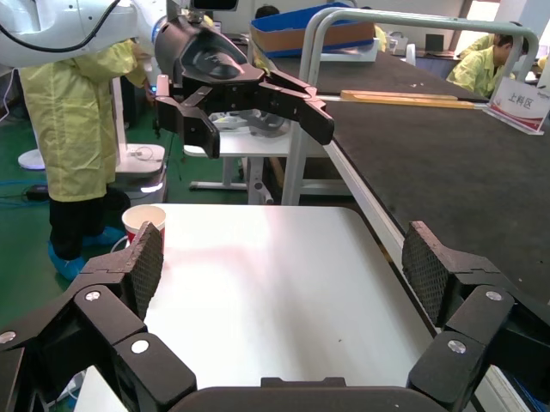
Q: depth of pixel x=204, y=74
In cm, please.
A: 33
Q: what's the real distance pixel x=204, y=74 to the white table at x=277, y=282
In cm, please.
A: 49
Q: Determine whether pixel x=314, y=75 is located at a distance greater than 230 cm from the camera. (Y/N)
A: N
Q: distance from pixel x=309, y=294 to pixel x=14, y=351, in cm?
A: 66
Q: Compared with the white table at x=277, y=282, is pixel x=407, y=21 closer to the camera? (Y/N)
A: N
